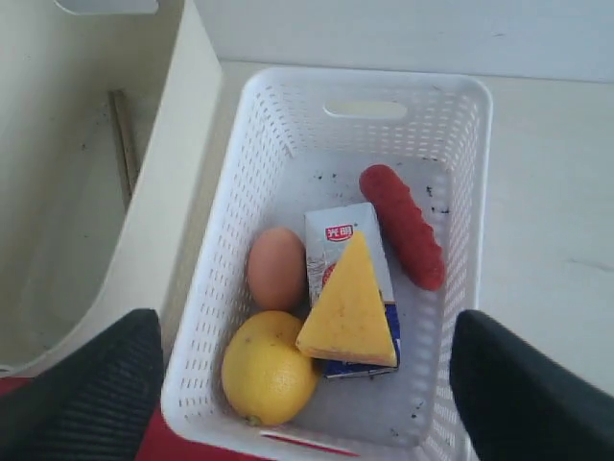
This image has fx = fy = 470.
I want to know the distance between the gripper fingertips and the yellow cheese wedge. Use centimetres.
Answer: 12.3
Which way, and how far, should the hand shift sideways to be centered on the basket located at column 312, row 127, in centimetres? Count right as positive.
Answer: 0.6
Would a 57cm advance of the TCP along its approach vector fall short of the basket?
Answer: No
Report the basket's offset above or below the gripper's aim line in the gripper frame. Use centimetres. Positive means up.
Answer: 1.1
